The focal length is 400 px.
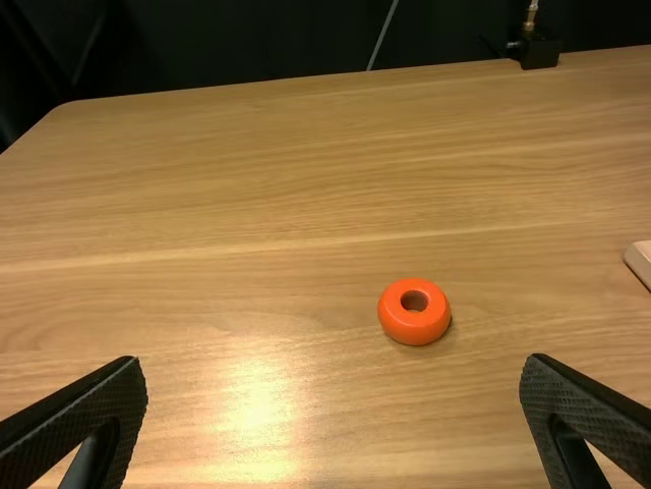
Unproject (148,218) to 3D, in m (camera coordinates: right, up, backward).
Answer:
(-0.163, 0.022, -0.357)

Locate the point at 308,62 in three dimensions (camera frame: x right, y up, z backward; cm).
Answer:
(-3.2, 28.6, -62.9)

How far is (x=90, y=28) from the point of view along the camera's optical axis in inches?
22.50

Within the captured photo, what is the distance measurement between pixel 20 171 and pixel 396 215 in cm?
42.1

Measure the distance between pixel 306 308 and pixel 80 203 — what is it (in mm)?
269

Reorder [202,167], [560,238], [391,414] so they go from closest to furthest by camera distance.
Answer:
[391,414]
[560,238]
[202,167]

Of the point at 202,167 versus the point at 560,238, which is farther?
the point at 202,167

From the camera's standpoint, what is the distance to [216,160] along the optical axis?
1.381 ft

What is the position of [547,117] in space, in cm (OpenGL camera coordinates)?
(23.7, 13.5, -42.7)

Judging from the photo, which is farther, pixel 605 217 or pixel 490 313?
pixel 605 217

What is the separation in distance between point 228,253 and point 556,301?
23.5 centimetres

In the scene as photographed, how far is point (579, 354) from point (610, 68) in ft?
1.496

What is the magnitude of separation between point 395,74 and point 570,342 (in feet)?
1.419

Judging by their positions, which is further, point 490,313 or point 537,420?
point 490,313

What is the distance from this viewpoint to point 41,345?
263 millimetres

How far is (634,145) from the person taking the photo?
0.374m

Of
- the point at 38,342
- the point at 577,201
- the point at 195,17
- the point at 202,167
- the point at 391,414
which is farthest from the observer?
the point at 195,17

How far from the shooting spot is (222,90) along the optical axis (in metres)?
0.566

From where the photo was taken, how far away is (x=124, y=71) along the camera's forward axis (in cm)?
61.5

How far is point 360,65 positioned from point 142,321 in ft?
1.761

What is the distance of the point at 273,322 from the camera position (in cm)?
26.0

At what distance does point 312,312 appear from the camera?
0.264 m

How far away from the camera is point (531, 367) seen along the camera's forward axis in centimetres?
7.9
